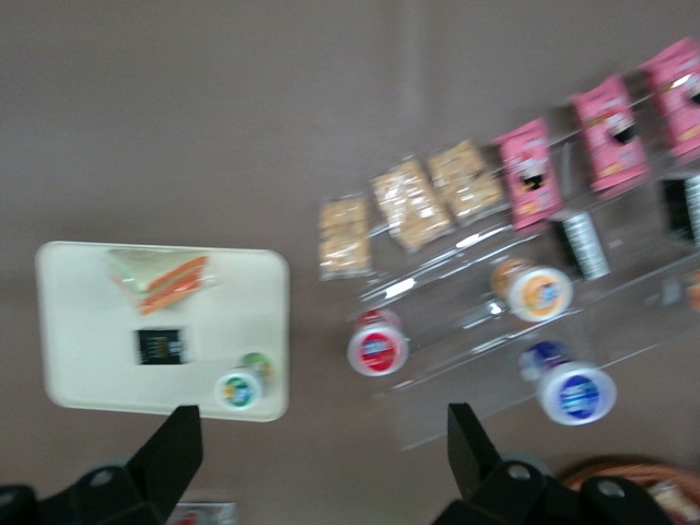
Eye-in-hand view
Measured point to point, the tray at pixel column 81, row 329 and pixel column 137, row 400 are six inches apart.
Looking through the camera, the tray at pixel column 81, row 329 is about twenty-six inches away.
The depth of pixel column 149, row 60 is twenty-three inches.
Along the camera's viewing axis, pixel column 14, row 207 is twenty-five inches out.
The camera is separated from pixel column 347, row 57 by twenty-two inches.
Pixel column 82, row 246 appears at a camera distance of twenty-five inches.
